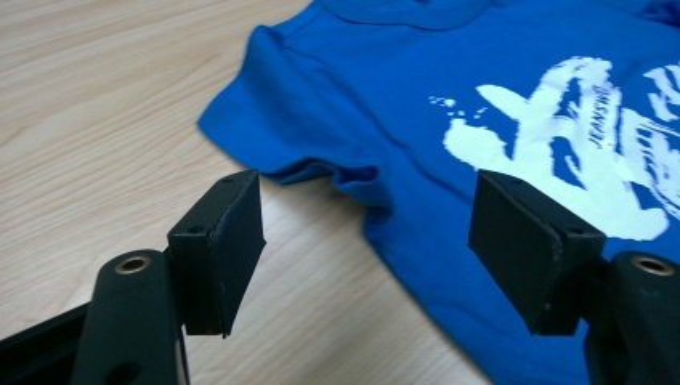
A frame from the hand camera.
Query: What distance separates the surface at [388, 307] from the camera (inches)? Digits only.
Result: 5.7
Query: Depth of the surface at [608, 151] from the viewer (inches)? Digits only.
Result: 7.7
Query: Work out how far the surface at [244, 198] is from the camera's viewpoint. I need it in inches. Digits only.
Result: 3.5
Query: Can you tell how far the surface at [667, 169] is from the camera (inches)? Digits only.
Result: 7.5
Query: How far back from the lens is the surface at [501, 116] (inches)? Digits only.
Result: 8.1
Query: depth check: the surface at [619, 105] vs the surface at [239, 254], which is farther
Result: surface at [619, 105]
